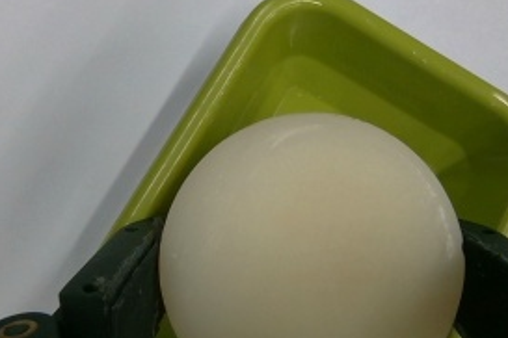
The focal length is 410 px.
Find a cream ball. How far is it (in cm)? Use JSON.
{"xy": [313, 260], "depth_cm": 7.6}
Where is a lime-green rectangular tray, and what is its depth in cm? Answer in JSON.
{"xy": [315, 56], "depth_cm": 12.3}
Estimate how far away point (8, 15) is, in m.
0.132
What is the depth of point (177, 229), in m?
0.080
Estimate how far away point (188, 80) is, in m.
0.138
